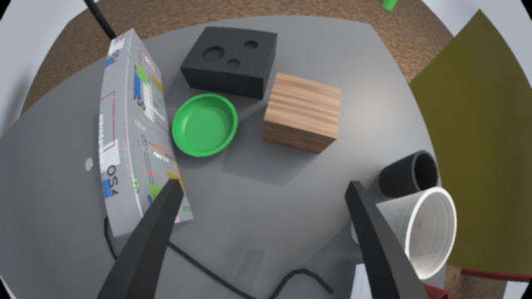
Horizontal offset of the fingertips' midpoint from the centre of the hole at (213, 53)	15 cm
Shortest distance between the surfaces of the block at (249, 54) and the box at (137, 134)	4 cm
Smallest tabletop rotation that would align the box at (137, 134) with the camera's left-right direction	67 deg
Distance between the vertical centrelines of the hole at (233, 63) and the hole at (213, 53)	3 cm
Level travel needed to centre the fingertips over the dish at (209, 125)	9 cm
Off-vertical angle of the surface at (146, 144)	0 deg
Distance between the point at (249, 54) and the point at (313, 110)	9 cm
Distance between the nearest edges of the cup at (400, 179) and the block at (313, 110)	8 cm
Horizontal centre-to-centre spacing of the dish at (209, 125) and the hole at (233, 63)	6 cm
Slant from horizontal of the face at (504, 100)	90 deg
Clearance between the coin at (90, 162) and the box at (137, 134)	10 cm
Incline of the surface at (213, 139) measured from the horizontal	0 deg
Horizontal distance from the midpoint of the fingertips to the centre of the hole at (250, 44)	16 cm
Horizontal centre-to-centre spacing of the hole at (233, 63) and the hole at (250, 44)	3 cm
